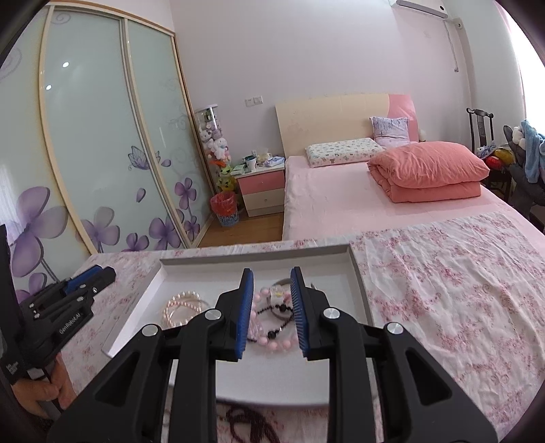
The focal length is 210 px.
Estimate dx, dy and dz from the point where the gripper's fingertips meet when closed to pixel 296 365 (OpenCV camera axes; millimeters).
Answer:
(24, 110, 48)

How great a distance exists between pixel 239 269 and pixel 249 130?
1.993 metres

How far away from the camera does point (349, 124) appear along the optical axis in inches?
71.43

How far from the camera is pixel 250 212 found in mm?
2084

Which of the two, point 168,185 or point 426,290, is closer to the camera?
point 426,290

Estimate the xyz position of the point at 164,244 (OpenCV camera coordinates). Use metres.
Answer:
(-0.817, 0.174, 1.445)

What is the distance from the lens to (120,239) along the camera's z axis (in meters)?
1.014

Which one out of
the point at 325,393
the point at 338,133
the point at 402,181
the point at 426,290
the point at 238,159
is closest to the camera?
the point at 325,393

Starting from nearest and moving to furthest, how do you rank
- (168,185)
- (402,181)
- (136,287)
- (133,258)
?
(136,287) < (133,258) < (402,181) < (168,185)

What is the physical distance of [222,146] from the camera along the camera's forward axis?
195.9cm

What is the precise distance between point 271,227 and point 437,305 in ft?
5.572

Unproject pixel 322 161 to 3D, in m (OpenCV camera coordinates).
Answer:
(0.400, -0.480, 1.610)

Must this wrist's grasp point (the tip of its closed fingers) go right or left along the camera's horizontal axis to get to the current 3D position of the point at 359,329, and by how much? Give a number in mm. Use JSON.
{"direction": "right", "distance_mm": 31}

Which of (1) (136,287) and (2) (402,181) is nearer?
(1) (136,287)

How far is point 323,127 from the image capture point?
6.129ft

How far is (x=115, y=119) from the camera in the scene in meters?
0.973

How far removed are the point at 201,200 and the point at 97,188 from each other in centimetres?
122.4

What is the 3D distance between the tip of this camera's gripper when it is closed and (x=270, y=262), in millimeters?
180

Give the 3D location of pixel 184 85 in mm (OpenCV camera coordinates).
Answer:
(-945, -1456, 1764)

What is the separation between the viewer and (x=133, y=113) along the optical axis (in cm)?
113.7

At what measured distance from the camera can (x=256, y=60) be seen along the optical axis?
1.643 metres

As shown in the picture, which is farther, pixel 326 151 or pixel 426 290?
pixel 326 151

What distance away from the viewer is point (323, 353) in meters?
0.065

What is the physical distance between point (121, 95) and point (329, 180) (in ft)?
5.255

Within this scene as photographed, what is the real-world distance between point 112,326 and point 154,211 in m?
1.293

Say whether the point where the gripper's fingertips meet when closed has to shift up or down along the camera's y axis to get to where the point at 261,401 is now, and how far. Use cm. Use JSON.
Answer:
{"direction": "down", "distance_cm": 13.7}

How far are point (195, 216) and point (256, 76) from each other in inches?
59.87
